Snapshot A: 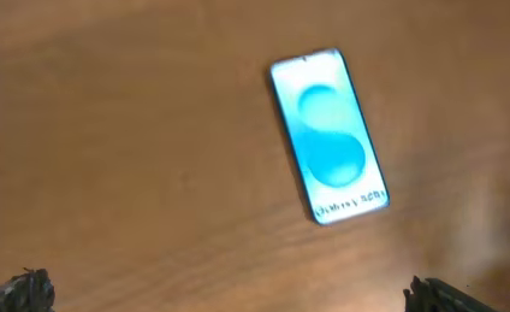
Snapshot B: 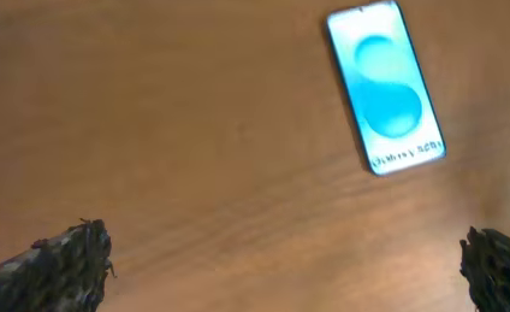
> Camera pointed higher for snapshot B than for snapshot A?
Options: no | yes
no
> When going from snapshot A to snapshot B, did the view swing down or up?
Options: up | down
down
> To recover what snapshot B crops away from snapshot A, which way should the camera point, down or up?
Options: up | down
up
